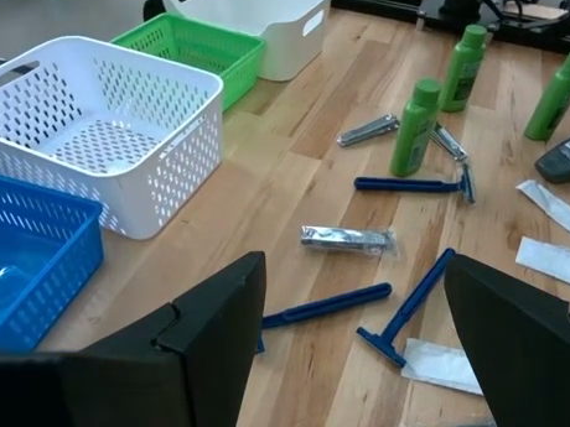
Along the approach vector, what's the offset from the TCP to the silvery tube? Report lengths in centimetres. The silvery tube is 21 centimetres ahead.
